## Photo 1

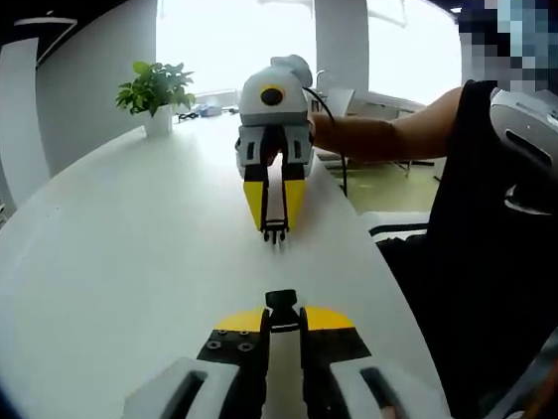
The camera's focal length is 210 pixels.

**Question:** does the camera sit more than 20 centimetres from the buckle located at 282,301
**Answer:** no

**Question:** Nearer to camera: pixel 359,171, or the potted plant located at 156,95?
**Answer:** the potted plant located at 156,95

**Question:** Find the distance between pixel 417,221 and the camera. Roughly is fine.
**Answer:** about 47 centimetres

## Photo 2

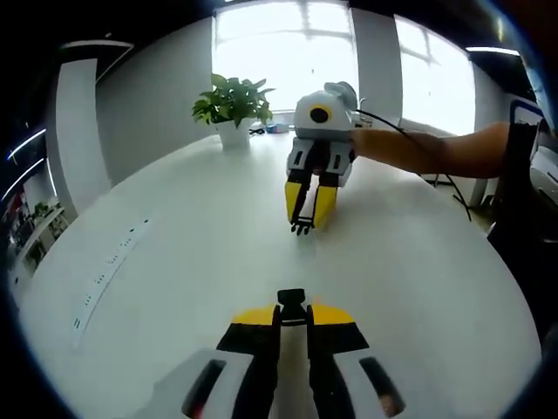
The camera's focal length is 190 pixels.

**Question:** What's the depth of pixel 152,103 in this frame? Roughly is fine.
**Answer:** about 155 centimetres

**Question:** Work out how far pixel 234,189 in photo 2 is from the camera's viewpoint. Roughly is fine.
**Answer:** about 35 centimetres

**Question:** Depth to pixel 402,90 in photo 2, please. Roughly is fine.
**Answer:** about 155 centimetres

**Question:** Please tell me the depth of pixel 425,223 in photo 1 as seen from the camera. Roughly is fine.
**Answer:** about 46 centimetres

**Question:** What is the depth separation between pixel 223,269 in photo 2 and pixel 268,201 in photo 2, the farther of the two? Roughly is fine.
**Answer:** about 12 centimetres

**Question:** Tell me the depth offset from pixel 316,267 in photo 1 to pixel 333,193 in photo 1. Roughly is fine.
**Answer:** about 11 centimetres

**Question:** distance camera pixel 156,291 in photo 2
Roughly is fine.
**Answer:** about 15 centimetres

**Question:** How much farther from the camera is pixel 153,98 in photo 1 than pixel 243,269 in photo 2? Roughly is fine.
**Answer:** 46 centimetres

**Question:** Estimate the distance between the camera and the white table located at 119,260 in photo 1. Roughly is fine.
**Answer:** about 18 centimetres

